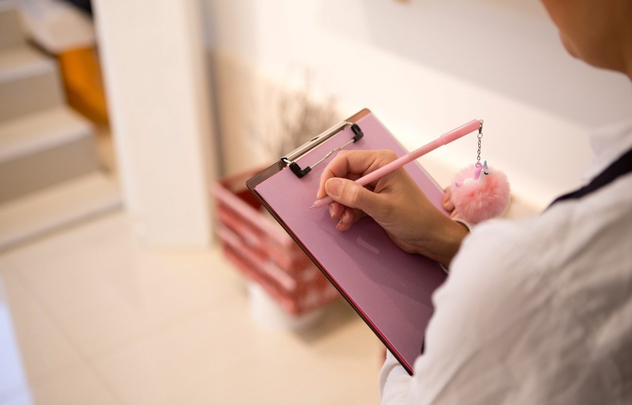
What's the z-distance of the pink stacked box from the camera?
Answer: about 152.2 centimeters
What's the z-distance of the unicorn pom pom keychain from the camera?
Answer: about 86.2 centimeters
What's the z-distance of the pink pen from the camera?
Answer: about 82.3 centimeters
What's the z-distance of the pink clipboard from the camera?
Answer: about 86.2 centimeters
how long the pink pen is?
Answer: about 18.1 centimeters
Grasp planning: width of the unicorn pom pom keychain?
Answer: about 5.7 centimeters
